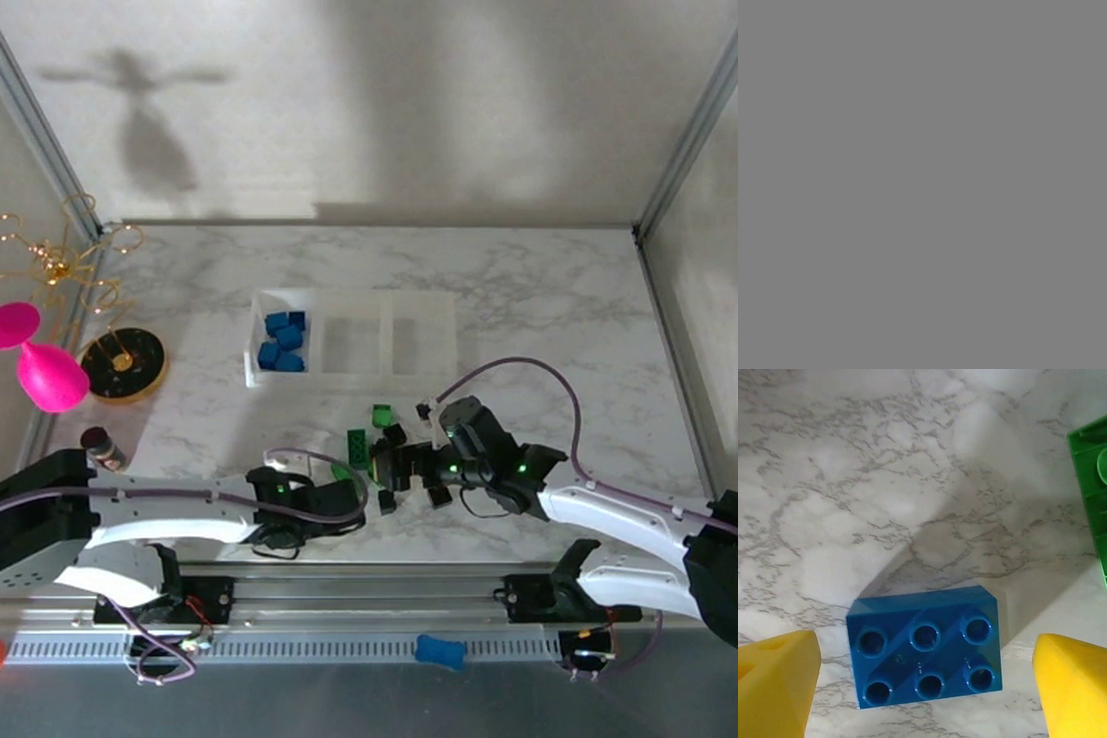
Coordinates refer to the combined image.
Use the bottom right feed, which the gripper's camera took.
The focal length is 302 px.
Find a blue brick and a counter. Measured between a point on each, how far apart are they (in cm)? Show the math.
Blue brick: at (924, 657), depth ≈ 9.3 cm
Counter: at (794, 484), depth ≈ 10.4 cm
Gap across the image ≈ 7.2 cm
Depth gap = 10.4 − 9.3 = 1.1 cm
Straight-line distance = √(gap across the image² + depth gap²) = √(7.2² + 1.1²) = 7.3 cm
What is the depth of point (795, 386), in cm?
10.0
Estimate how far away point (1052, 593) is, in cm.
11.6
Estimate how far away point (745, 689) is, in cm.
6.0
